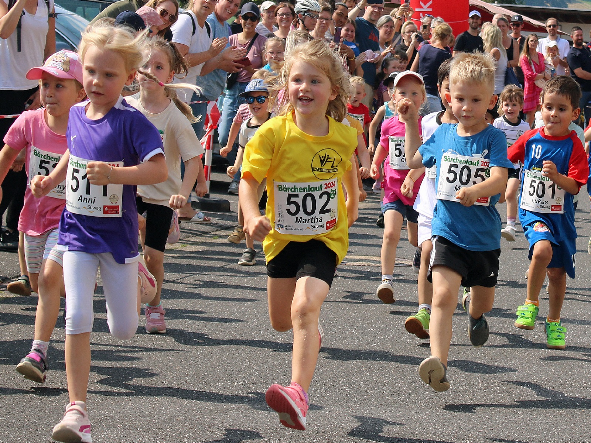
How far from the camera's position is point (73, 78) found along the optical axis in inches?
359

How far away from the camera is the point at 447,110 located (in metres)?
10.3

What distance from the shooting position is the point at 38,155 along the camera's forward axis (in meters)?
9.56

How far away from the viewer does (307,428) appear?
7.70 metres

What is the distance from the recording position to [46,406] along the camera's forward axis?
8.03 m

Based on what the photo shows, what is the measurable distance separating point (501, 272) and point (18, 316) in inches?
241

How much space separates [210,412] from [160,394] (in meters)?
0.57

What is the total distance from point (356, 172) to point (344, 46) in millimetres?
12861

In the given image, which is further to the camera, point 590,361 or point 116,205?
point 590,361

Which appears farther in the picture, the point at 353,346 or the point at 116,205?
the point at 353,346

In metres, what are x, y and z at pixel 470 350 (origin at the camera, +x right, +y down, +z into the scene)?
(1.17, 0.87, 10.73)

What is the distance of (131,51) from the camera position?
7664 mm

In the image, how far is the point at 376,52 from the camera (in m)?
24.6

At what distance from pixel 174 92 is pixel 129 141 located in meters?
3.88

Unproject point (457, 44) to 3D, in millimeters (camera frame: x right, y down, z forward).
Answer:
(2702, -2961, 26734)

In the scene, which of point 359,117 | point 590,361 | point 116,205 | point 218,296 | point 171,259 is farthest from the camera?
point 359,117

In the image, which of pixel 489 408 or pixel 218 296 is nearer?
pixel 489 408

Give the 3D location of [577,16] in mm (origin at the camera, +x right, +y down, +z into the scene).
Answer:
(12359, -9020, 70312)

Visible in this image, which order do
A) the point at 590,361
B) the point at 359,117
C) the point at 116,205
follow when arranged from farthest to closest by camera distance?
the point at 359,117, the point at 590,361, the point at 116,205

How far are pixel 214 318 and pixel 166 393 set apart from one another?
3.18 meters

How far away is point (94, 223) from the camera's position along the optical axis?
24.7 feet

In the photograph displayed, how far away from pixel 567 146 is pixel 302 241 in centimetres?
371

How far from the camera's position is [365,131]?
2425cm
